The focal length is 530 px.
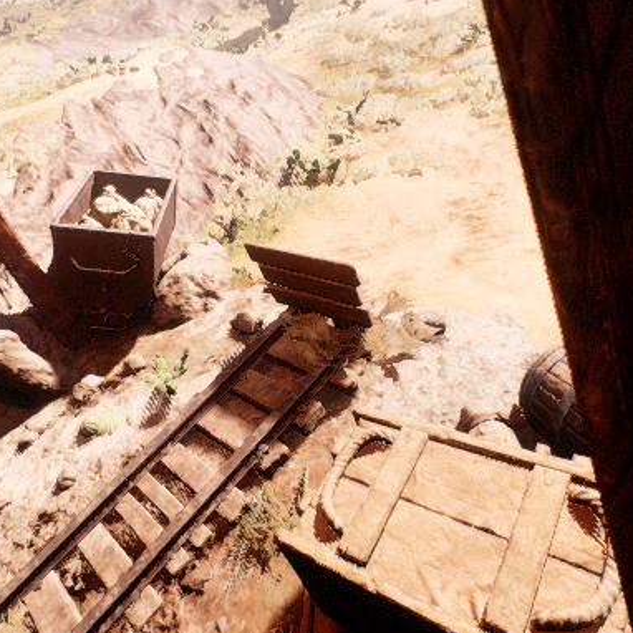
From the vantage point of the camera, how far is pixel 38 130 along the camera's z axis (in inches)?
281

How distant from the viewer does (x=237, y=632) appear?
291cm

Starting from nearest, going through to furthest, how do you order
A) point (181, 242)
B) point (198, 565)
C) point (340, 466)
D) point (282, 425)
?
point (340, 466) → point (198, 565) → point (282, 425) → point (181, 242)

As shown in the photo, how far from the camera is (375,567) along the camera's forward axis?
1.82 meters

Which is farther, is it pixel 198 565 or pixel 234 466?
pixel 234 466

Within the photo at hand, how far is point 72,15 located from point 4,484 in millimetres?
23810

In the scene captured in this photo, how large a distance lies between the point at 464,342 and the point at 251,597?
2381 mm

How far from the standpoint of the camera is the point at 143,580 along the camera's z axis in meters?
3.22

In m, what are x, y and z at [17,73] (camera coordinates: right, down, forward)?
(-9.84, -7.99, 16.00)

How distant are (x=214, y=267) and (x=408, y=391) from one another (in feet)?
9.32

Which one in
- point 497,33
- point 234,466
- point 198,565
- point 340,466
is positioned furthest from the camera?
point 234,466

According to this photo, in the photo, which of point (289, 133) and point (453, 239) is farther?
point (289, 133)

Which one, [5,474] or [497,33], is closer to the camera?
[497,33]

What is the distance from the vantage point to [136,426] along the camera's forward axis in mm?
4378

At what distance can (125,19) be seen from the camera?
21802 millimetres

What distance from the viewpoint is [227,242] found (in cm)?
694

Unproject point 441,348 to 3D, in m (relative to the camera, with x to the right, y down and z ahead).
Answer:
(0.94, 0.24, 4.26)

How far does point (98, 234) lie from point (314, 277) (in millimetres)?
2300

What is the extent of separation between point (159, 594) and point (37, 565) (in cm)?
96

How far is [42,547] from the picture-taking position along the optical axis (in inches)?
145

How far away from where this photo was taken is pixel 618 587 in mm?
1573

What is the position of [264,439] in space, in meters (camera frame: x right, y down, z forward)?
(-0.38, 0.85, 3.73)

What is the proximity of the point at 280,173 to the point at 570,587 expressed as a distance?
744 centimetres
